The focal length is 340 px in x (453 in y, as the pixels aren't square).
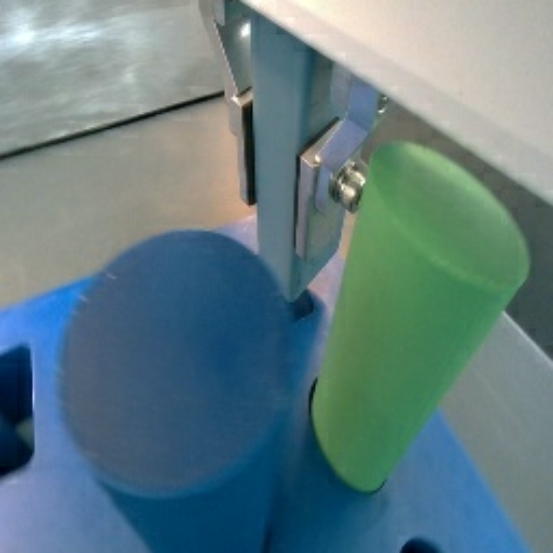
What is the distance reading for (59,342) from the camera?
0.556 ft

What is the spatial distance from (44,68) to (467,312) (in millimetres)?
407

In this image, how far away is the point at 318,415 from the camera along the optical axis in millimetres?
147

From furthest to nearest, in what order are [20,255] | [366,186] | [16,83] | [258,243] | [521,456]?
1. [16,83]
2. [20,255]
3. [521,456]
4. [258,243]
5. [366,186]

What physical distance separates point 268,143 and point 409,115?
232mm

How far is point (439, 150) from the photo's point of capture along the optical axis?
28.9 centimetres

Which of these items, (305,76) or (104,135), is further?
(104,135)

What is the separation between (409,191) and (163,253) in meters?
0.059

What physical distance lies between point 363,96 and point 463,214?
4.0cm

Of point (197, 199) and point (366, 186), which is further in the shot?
point (197, 199)

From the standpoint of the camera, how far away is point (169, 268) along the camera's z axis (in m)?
0.065

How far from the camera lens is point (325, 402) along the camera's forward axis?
13.7 centimetres

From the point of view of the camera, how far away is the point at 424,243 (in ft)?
0.240

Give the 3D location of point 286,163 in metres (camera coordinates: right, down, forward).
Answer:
(0.006, -0.032, 0.128)

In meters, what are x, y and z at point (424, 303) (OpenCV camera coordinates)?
(0.035, 0.005, 0.077)

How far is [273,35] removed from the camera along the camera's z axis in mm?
104

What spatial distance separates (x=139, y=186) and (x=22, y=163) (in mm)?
118

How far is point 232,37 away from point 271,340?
0.095 metres

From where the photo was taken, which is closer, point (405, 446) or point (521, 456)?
point (405, 446)

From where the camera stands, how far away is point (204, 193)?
0.314 metres

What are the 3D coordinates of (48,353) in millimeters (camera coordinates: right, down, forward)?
(-110, 29, 166)

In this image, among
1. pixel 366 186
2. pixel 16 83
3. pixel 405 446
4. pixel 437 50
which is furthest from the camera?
pixel 16 83

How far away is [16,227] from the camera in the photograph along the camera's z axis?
10.95 inches
